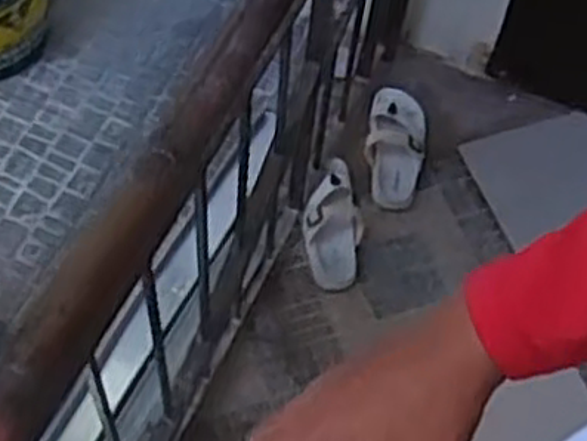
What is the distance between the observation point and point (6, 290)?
160.3 cm

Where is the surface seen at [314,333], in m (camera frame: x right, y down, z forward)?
(0.031, 0.189, 1.630)

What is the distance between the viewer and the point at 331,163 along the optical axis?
5.617ft

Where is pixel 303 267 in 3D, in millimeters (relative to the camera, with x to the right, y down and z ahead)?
(15, 79, 1668)

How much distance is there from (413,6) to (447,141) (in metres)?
0.255

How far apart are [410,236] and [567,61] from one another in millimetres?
486

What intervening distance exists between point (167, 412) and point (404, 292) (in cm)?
49.7

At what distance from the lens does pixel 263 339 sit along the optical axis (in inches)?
63.46

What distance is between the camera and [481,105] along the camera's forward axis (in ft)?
6.181

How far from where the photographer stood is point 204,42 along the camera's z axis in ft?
6.126

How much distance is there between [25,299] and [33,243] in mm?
116

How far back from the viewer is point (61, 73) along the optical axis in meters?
1.833

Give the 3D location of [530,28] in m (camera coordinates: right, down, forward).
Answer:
(0.437, -0.358, 1.841)

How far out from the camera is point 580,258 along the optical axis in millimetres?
467

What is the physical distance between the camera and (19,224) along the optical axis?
1.678m

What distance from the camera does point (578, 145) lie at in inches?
72.32

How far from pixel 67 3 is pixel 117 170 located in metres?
0.411
